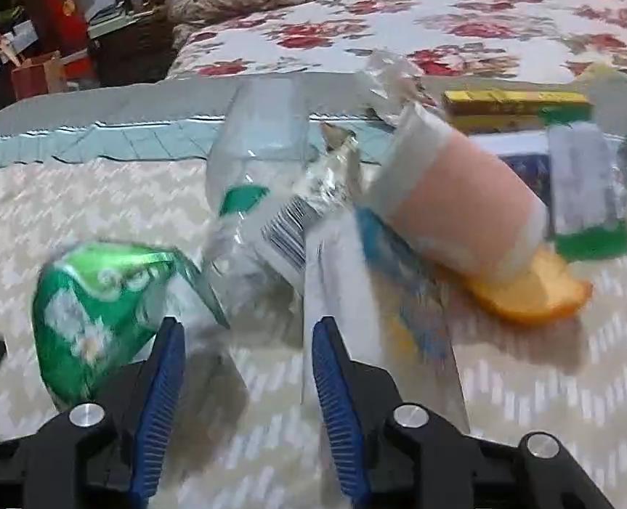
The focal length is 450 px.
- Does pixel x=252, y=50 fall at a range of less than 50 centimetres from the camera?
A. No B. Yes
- A
